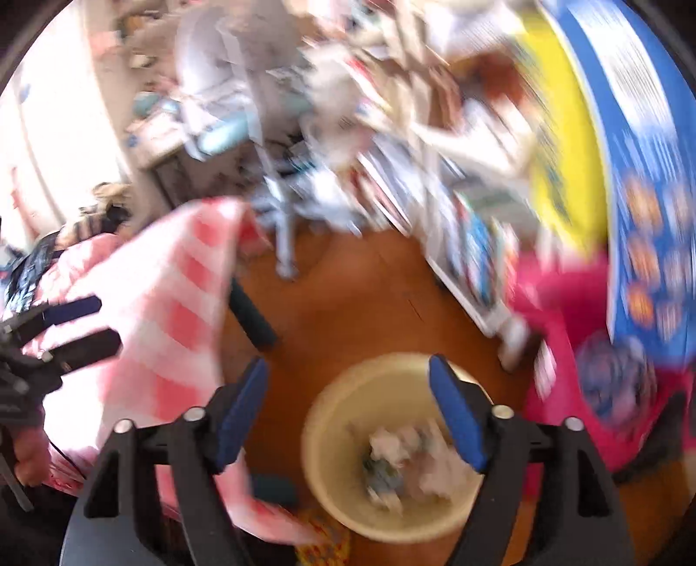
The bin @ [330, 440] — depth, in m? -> 0.280 m
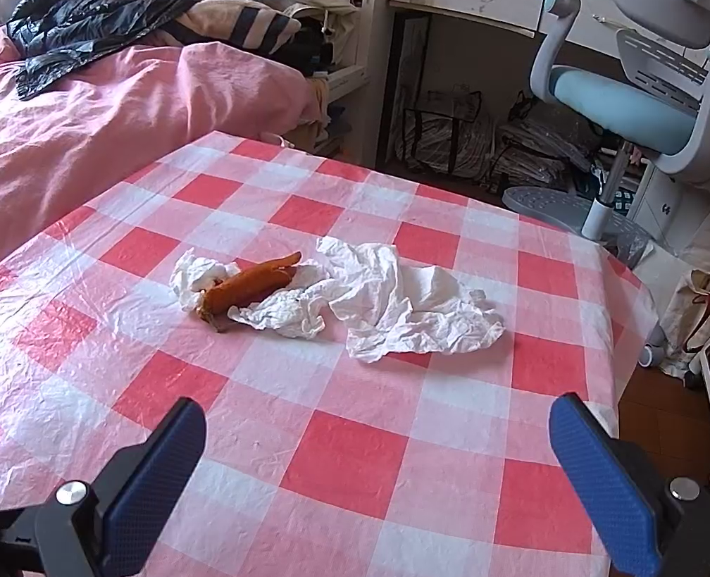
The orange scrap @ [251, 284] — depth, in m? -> 0.296 m
